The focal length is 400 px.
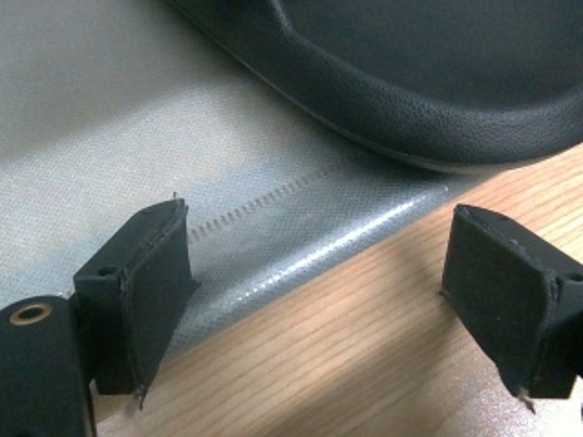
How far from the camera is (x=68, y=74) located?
0.14 m

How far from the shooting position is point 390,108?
3.62 inches

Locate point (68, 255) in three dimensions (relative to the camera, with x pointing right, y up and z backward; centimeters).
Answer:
(-6.2, -1.0, -10.8)

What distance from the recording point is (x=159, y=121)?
13.2 cm

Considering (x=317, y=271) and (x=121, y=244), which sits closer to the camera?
(x=121, y=244)

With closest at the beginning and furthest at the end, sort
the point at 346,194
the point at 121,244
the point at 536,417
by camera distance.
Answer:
the point at 121,244, the point at 536,417, the point at 346,194

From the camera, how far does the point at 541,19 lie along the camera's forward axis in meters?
0.10

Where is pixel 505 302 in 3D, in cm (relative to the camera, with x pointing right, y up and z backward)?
(3.9, -1.6, -7.4)

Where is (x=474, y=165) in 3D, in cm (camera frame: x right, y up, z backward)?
(4.2, 1.2, -9.2)

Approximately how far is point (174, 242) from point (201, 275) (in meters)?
0.03

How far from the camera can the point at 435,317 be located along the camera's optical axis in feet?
0.34

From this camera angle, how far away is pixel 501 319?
76 mm

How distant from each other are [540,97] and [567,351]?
0.06 meters

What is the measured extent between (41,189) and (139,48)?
0.07m

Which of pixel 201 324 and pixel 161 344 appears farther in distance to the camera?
pixel 201 324

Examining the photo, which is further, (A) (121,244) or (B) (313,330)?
(B) (313,330)

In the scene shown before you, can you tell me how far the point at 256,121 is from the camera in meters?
0.13

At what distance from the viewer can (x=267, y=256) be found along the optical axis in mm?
106

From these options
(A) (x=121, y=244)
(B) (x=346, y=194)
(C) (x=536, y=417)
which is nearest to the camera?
(A) (x=121, y=244)

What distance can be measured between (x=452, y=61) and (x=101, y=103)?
11.3 centimetres

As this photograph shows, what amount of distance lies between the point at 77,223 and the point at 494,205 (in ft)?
0.40

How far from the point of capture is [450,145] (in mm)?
90

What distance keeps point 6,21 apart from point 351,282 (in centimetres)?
17.5
